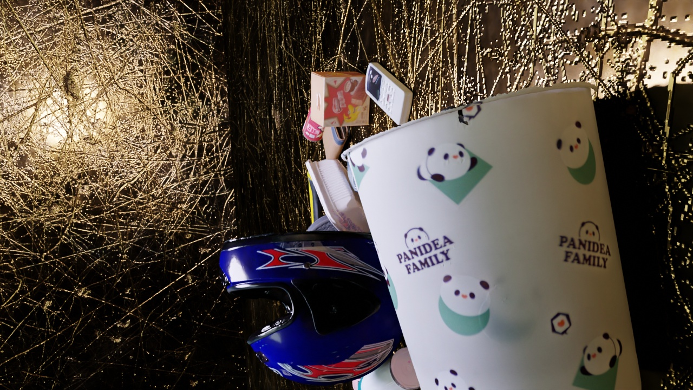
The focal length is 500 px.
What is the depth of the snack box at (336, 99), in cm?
94.6
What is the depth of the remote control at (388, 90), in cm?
83.8
